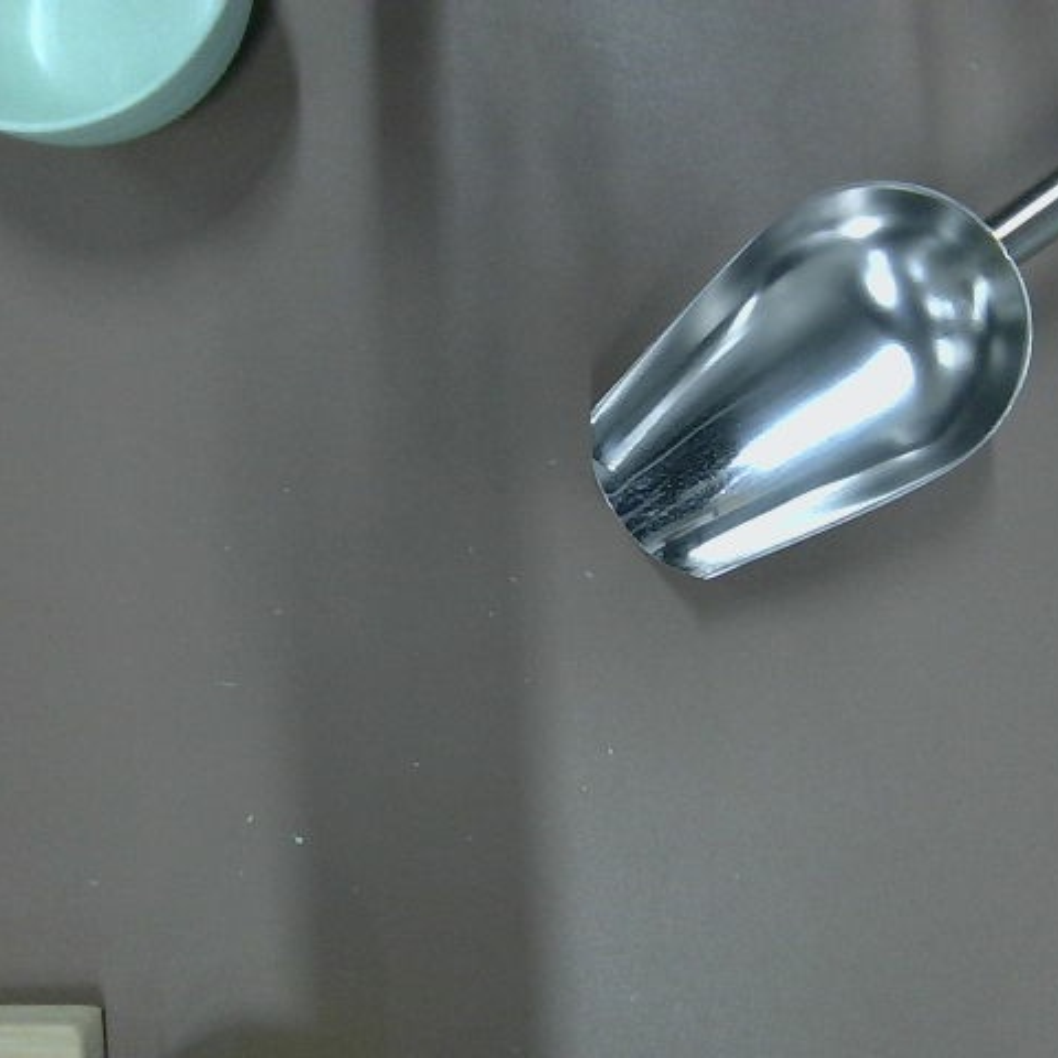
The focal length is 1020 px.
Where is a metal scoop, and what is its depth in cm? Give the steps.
Location: (851, 358)
Opposite edges: (874, 183), (1020, 388)
Size in the image = √((1020 − 874)² + (388 − 183)²) = 252 px
Physical size ≈ 7.7 cm
Distance = focal length × physical size ÷ size in the image = 1020 × 7.7 ÷ 252 = 31.2 cm
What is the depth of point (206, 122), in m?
0.380
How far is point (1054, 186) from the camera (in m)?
0.313
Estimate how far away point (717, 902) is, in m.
0.354
